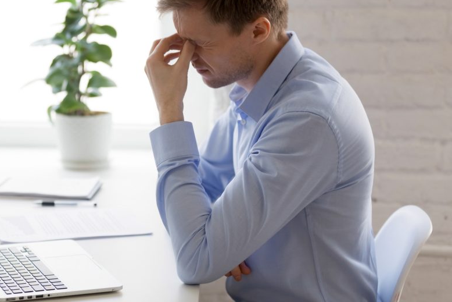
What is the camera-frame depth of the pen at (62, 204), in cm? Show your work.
Edges: (36, 203), (97, 203)
Real size parallel to the image plane ≈ 14.1 cm
Apparent size = 97 - 36 = 61 px
Focal length ≈ 1310 px
Depth = focal length × real size / apparent size = 1310 × 14.1 / 61 = 302.8 cm
